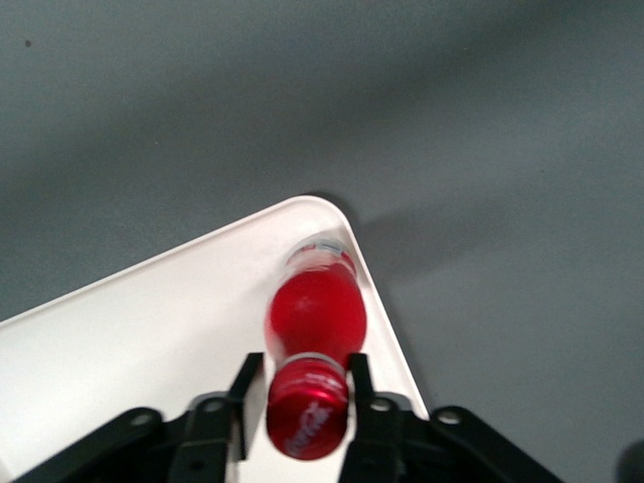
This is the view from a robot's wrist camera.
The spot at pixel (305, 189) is 0.0 inches above the tabletop.
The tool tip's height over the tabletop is 6.1 inches.
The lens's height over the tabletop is 11.7 inches.
